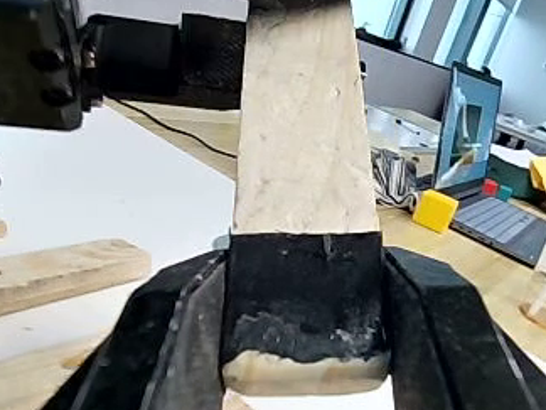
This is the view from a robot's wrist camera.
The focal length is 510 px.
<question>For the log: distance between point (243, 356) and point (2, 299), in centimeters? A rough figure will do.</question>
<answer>28 centimeters</answer>
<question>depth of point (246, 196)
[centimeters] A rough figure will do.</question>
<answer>10 centimeters</answer>
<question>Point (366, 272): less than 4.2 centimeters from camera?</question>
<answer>No</answer>
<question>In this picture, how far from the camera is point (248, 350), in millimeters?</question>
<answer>86 millimeters</answer>
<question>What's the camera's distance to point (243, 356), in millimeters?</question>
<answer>86 millimeters</answer>
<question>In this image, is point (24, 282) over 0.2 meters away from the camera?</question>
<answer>Yes</answer>
